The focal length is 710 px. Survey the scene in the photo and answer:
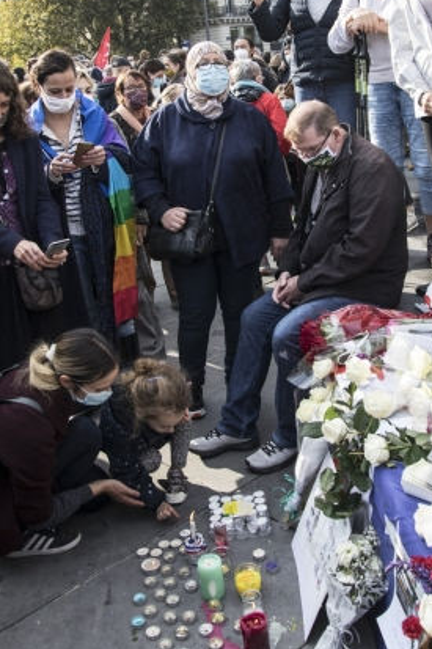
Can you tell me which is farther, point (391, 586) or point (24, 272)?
point (24, 272)

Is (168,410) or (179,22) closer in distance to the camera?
(168,410)

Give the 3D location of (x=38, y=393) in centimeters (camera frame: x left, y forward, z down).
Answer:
(68, 273, 26)

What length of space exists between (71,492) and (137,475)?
282mm

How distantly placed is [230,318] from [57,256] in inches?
39.8

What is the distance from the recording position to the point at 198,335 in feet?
12.2

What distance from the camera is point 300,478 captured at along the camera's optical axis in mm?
2719

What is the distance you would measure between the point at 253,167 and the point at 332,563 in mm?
1991

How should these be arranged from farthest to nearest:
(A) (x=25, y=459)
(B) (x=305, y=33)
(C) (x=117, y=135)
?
(B) (x=305, y=33) > (C) (x=117, y=135) > (A) (x=25, y=459)

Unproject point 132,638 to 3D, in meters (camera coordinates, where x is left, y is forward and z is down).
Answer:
(0.28, 2.44, 1.04)

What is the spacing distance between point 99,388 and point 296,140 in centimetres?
137

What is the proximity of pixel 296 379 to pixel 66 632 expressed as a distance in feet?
4.09

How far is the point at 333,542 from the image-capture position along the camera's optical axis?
2309 millimetres

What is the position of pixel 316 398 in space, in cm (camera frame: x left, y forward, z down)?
(-36, 260, 26)

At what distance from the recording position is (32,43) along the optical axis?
118 ft

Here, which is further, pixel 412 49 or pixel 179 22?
pixel 179 22

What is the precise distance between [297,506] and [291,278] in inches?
40.1

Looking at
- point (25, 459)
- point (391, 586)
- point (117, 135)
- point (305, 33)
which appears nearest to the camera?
point (391, 586)

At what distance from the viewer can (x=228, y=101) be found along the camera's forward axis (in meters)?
3.49

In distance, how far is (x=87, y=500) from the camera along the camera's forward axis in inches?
118

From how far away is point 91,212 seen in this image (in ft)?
12.2

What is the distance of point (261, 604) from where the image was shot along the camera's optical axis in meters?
2.52

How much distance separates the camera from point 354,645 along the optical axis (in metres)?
2.29
